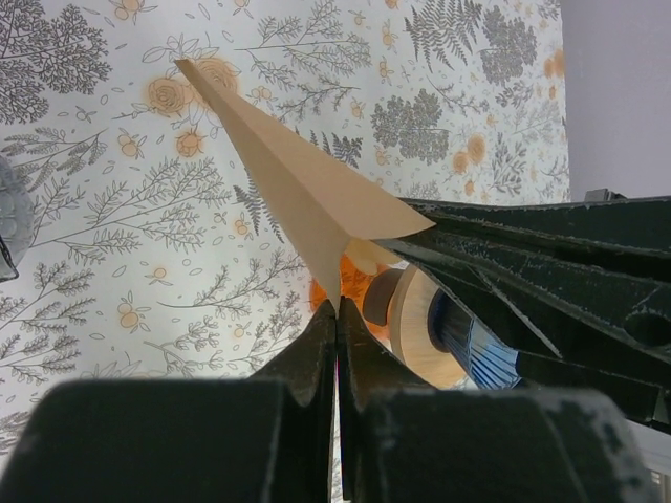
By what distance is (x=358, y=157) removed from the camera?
0.44 meters

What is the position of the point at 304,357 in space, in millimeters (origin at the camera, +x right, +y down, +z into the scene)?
(-8, 23, 89)

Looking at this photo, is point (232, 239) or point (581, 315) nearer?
point (581, 315)

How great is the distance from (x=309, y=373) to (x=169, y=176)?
11.53 inches

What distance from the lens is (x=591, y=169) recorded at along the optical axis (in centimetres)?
75.5

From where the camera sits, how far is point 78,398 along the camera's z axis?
3.3cm

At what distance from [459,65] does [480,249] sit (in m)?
0.49

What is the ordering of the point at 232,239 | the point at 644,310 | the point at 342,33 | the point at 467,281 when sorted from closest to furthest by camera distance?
the point at 644,310 < the point at 467,281 < the point at 232,239 < the point at 342,33

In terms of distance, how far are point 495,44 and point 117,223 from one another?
53.9 centimetres

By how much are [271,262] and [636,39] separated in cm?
68.6

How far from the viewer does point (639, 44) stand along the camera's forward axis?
0.64 meters

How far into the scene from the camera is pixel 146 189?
0.32 metres

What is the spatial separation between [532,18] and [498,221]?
66.9cm

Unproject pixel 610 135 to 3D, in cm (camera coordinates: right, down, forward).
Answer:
(47.2, -20.5, 71.4)

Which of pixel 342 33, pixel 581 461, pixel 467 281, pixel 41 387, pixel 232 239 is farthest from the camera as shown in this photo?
pixel 342 33

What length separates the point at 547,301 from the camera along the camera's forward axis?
0.10 meters

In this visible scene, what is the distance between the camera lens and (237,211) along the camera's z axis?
36.4cm

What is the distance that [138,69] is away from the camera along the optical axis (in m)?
0.31

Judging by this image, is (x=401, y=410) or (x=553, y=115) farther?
(x=553, y=115)

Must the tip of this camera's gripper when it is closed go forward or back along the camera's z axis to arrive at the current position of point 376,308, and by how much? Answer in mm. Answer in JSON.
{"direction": "forward", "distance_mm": 189}

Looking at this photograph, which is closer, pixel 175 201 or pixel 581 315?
pixel 581 315

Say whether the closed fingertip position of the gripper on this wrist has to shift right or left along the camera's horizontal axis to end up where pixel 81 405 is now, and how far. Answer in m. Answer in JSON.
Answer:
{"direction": "left", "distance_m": 0.019}

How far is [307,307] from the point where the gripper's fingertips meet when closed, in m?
0.27

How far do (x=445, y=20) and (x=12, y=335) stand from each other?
1.781 ft

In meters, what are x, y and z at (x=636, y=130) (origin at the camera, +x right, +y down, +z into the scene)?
(0.496, -0.205, 0.682)

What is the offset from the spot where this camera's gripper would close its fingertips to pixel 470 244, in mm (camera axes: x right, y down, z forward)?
(38, -22, -35)

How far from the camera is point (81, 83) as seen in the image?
0.939 ft
